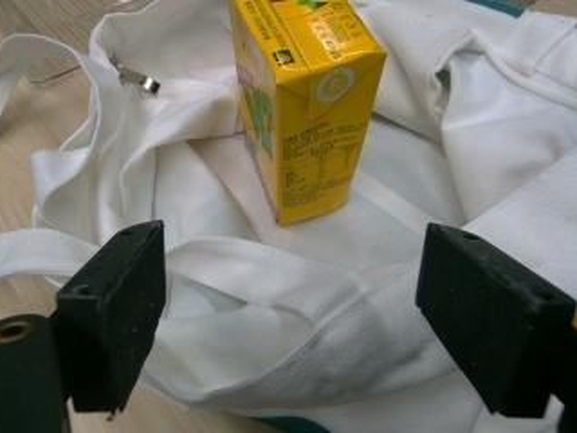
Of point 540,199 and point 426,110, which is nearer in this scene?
point 540,199

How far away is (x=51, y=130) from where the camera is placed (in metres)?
0.247

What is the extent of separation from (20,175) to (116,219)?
99 mm

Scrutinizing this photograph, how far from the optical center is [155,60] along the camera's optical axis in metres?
0.254

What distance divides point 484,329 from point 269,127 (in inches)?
4.34

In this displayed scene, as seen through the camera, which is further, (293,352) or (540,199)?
(540,199)

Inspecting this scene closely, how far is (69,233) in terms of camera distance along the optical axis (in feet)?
0.554

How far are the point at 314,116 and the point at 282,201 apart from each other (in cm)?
5.5

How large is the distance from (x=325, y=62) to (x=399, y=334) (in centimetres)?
9.0

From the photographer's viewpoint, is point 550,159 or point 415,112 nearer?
point 550,159

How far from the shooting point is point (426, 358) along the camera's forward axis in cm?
12.5

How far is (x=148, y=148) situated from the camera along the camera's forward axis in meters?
0.192

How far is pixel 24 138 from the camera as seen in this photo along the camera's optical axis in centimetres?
24.2

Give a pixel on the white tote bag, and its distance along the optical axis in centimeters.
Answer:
(541, 215), 13.4 centimeters

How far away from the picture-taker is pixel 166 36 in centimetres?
25.6

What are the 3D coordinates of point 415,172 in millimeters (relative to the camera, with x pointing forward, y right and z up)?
(246, 76, 27)

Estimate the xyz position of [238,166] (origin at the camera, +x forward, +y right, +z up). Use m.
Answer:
(0.239, -0.031, 0.030)

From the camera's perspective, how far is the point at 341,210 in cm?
22.6
